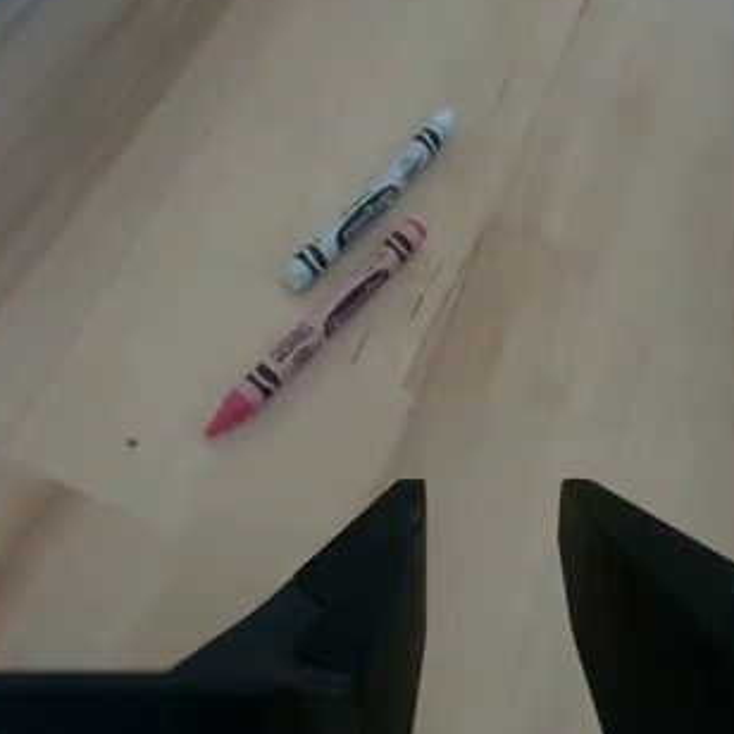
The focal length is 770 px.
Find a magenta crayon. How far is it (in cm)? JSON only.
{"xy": [296, 349], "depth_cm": 22.3}
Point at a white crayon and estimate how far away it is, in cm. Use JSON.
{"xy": [322, 251], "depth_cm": 23.3}
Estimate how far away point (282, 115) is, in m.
0.253
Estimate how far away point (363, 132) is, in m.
0.258
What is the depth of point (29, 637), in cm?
18.7
